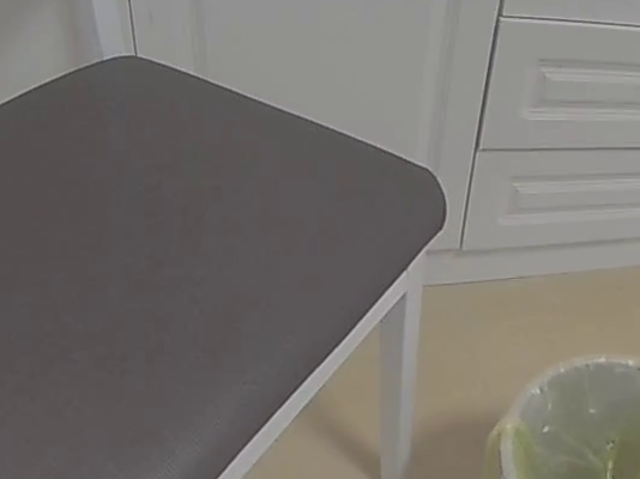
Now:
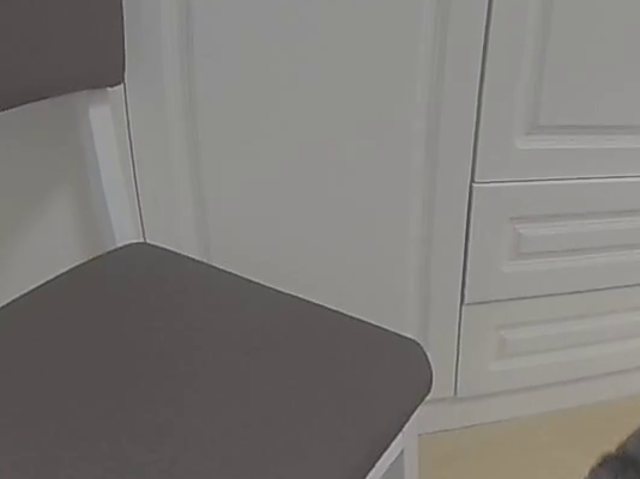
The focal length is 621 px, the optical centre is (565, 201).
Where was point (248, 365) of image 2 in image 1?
[238, 184]
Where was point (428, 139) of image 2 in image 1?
out of view
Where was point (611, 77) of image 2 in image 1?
out of view
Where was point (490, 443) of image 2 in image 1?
[493, 301]
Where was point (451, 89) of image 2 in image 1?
out of view
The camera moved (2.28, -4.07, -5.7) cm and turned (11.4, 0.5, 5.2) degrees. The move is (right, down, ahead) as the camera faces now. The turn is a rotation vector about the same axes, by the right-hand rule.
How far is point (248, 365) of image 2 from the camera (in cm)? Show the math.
Match in image 1: (238, 184)
Lens distortion: too large to triangulate
Depth ≈ 43.1 cm
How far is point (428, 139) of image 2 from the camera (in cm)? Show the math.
Match in image 1: out of view, so can't triangulate
Depth ≈ 73.6 cm
